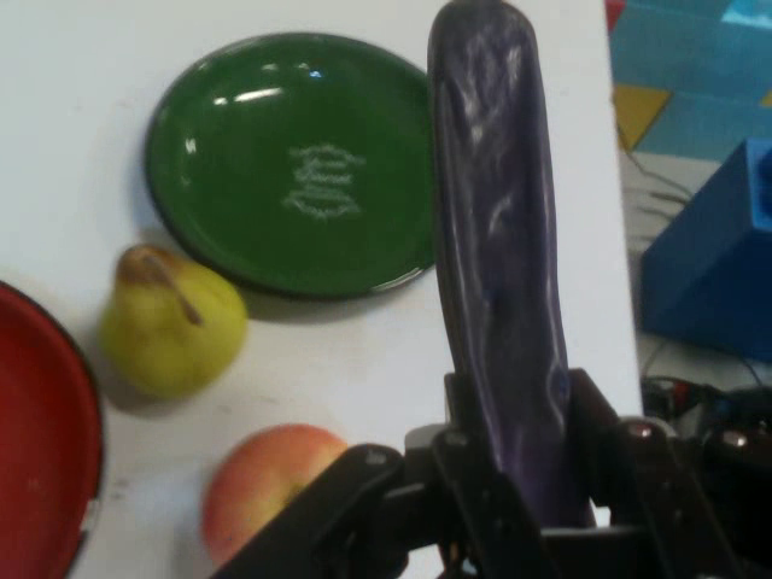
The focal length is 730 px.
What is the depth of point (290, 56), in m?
0.533
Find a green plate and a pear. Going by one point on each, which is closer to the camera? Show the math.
Green plate: pixel (240, 134), depth ≈ 51.1 cm
Pear: pixel (169, 322), depth ≈ 36.7 cm
Comparison: 36.7 < 51.1
Answer: pear
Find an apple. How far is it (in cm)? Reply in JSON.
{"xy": [261, 487], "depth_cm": 33.3}
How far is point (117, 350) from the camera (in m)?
0.379
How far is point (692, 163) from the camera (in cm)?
132.7
